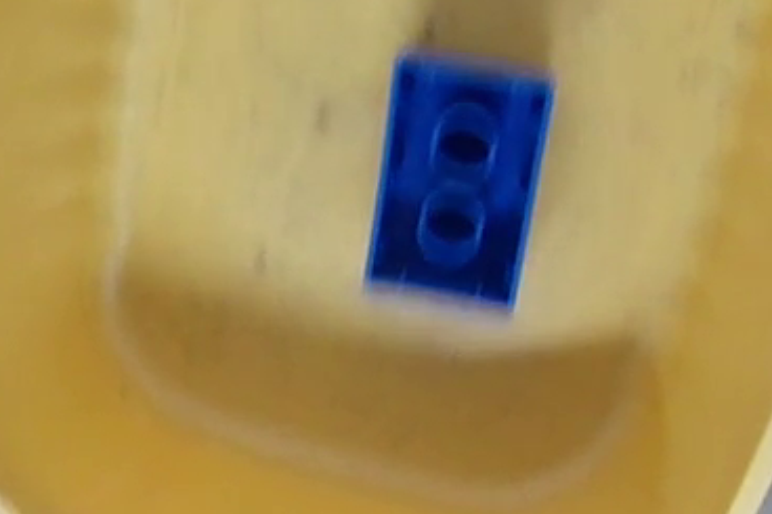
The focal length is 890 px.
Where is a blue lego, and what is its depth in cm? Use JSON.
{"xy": [460, 179], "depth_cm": 17.1}
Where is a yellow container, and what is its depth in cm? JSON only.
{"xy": [34, 248], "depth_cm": 19.9}
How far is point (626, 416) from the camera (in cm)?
19.2
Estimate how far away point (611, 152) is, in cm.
18.2
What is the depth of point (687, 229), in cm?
17.8
